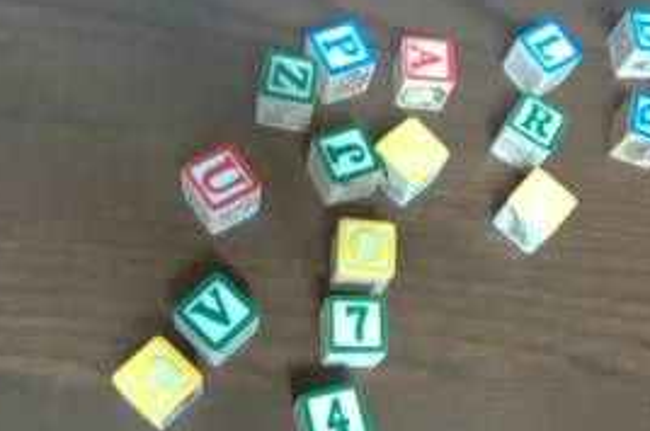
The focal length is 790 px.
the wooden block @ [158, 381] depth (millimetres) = 363
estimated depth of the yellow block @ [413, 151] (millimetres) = 426
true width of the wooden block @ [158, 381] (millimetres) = 34
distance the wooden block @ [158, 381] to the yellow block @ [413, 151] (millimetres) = 179
